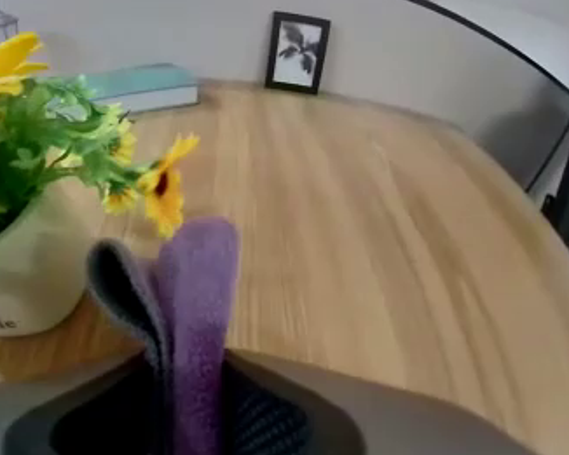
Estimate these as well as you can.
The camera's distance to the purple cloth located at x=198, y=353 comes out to 8.3 cm.
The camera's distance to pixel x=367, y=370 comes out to 16.9 cm.
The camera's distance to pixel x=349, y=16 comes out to 46.4 cm.
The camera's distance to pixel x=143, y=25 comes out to 38.5 cm.
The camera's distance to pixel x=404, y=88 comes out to 59.1 cm.
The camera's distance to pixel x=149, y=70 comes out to 39.7 cm.
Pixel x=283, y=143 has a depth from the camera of 35.2 cm.
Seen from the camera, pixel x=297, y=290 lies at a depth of 19.7 cm.
